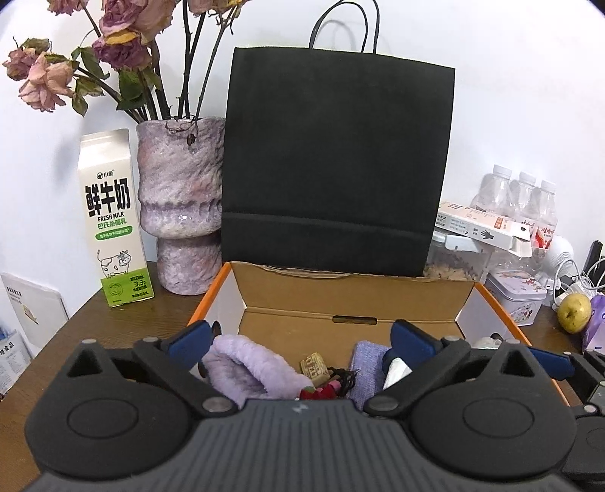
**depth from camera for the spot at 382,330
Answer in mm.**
334 millimetres

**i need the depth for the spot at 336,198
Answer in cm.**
30.4 centimetres

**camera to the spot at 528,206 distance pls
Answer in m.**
0.367 metres

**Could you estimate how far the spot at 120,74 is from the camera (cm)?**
24.0 centimetres

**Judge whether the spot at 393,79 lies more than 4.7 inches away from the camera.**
Yes

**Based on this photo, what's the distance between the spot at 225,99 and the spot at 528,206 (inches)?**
20.9 inches

